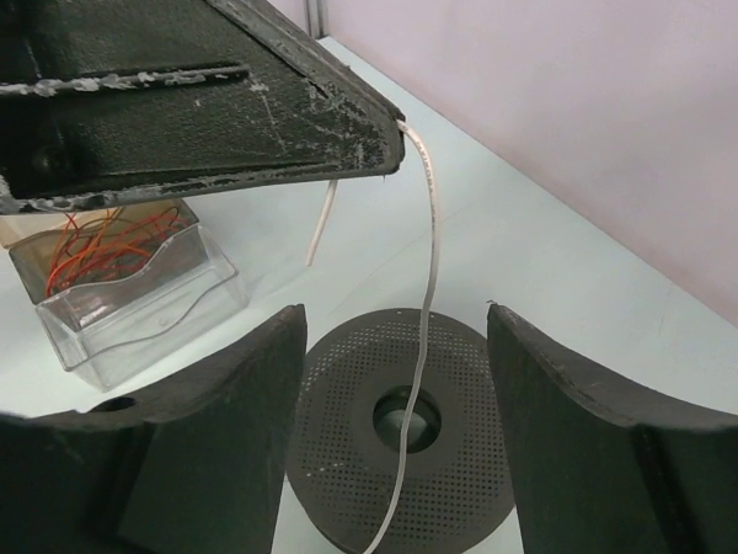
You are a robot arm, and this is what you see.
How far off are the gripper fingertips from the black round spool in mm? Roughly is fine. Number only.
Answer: 255
